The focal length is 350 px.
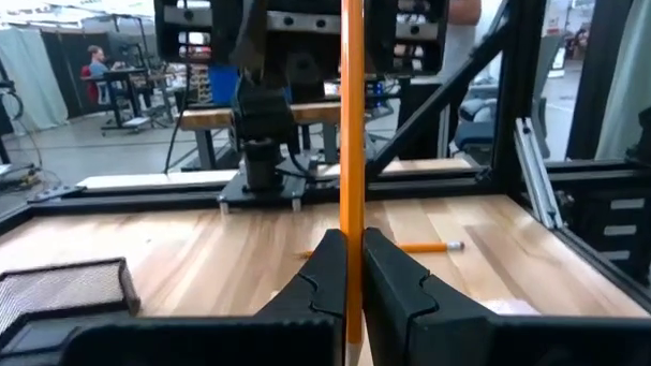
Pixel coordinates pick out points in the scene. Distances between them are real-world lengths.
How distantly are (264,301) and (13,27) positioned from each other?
210.47 inches

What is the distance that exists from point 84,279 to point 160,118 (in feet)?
17.330

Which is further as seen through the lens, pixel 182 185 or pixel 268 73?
pixel 182 185

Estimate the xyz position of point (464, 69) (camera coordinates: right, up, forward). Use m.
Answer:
(0.183, 0.149, 0.454)

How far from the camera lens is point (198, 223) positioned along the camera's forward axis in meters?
0.486

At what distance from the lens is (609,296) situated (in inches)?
11.77

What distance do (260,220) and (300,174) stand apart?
104mm

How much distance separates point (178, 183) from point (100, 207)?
0.122 m

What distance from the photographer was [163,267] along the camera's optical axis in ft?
1.275

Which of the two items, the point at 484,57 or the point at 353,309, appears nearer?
the point at 353,309

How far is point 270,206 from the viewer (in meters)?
0.517

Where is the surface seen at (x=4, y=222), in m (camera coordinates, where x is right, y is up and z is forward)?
(-0.462, -0.057, 0.497)

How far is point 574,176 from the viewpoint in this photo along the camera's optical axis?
1.669ft

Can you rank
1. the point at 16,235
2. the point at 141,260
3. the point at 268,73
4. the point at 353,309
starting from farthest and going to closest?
the point at 16,235 > the point at 141,260 > the point at 268,73 > the point at 353,309

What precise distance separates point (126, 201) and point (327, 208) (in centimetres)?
31.3

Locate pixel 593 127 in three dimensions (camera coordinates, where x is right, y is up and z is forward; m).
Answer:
(2.136, 0.443, 2.732)

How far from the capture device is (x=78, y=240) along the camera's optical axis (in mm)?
459

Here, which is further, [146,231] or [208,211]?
[208,211]

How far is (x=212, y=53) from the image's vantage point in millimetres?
201

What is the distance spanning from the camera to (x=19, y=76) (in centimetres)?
398.7

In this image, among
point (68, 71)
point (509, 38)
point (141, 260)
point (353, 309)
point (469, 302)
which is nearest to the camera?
point (469, 302)

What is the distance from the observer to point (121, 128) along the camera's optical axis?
183.18 inches

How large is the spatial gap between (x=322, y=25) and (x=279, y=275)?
25.0cm
